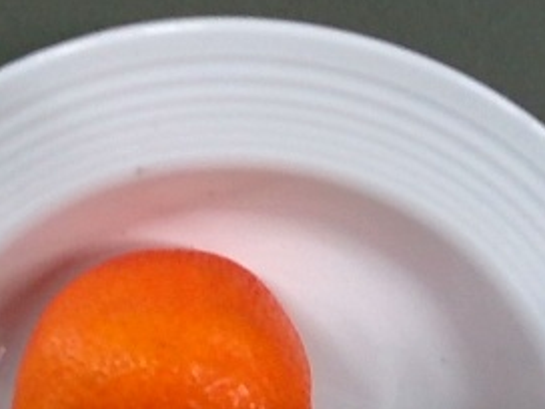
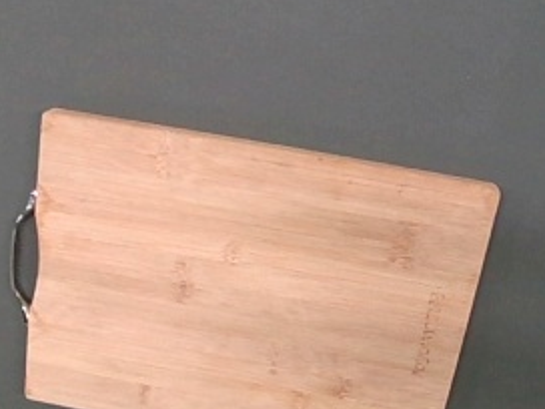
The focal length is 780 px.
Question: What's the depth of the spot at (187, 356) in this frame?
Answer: 0.601 meters

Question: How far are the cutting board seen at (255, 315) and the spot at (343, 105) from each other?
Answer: 0.170 meters

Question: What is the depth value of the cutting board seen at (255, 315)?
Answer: 0.586 meters

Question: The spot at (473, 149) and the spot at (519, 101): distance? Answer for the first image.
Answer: 0.036 meters

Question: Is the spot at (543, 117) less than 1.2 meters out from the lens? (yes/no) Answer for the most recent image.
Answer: yes

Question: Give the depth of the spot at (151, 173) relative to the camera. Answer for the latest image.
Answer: 0.564 meters

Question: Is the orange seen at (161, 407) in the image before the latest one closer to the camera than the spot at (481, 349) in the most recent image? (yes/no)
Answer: yes

